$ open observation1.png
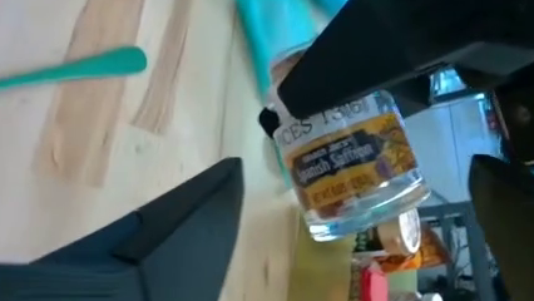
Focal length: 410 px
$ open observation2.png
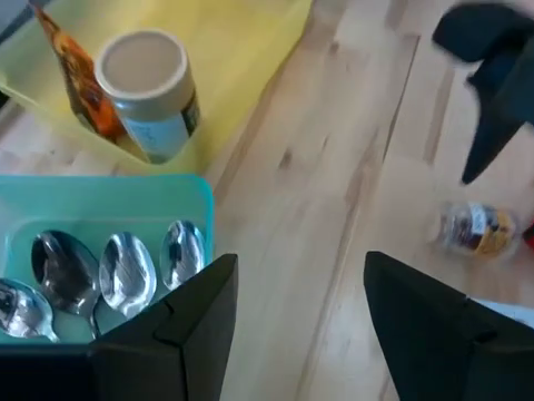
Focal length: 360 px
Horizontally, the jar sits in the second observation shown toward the left.
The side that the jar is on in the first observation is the right.
